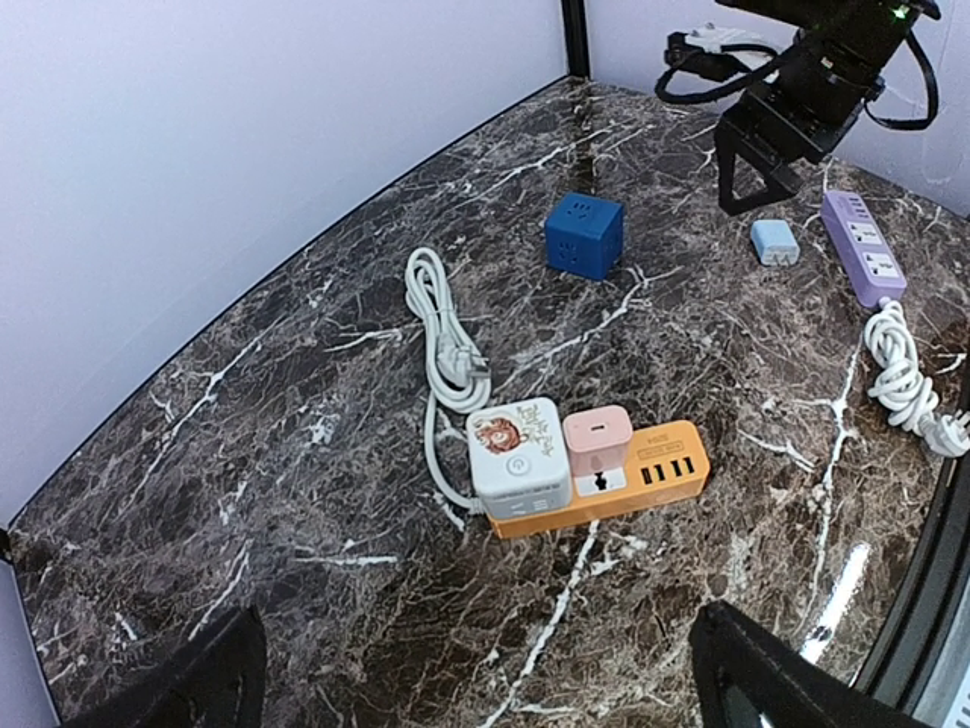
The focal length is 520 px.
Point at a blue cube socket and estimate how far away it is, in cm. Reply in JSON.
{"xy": [584, 226], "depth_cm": 45.7}
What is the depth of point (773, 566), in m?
0.303
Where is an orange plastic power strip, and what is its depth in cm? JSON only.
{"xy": [669, 466], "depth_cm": 33.6}
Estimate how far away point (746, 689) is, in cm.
6.9
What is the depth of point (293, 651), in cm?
33.0
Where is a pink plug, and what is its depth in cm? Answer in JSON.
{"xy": [597, 433], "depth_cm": 31.6}
